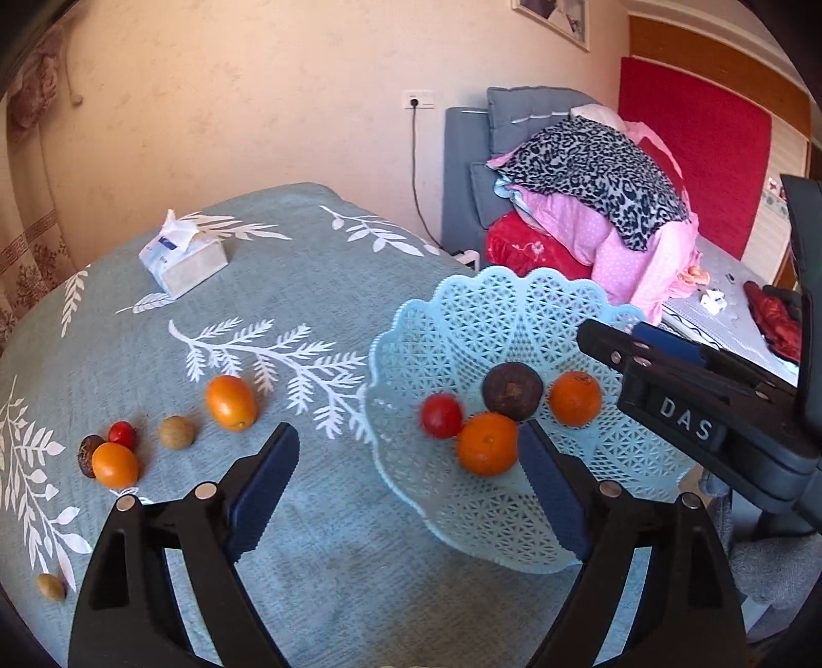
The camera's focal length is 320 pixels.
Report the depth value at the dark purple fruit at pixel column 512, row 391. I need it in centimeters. 19.6 cm
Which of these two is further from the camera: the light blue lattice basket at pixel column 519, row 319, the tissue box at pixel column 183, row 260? The tissue box
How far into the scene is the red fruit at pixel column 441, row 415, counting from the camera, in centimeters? 18.3 cm
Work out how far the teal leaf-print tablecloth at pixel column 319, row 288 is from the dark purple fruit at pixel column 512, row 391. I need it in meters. 0.225 m
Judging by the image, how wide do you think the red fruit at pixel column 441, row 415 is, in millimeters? 27 mm
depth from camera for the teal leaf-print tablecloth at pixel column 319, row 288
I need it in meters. 0.324 m
